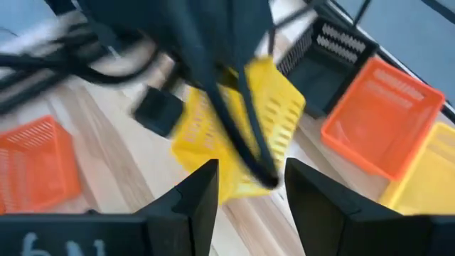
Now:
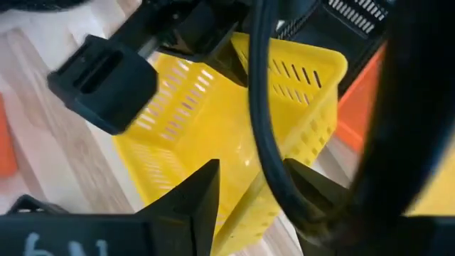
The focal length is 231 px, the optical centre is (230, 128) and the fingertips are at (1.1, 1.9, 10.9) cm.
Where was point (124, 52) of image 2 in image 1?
[166, 96]
